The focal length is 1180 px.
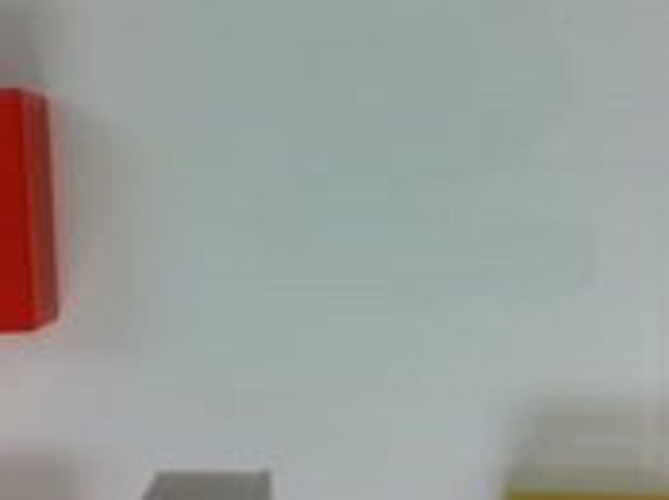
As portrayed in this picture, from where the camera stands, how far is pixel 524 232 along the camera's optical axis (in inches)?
12.30

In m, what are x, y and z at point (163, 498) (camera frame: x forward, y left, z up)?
(0.126, 0.018, -0.026)

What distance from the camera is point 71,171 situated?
1.023ft

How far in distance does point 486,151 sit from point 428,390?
6.5 cm

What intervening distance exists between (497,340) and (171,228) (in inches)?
3.62

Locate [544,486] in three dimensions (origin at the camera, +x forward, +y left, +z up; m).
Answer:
(0.318, -0.056, -0.063)

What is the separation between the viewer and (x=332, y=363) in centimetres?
31.6

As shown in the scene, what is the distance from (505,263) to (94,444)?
4.72 inches

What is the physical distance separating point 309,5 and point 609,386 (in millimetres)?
128

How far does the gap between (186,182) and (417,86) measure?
6.6cm

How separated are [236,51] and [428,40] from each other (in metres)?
0.051

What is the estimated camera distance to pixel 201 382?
12.46 inches

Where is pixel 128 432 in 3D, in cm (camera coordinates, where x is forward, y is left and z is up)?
(31.8, 5.5, -4.9)

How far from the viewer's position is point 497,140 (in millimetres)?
311

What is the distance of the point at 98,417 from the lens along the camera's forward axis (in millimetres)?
317

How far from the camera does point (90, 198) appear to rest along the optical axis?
312 mm

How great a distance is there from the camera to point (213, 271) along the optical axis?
0.314 metres

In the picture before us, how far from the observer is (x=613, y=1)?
30.7cm
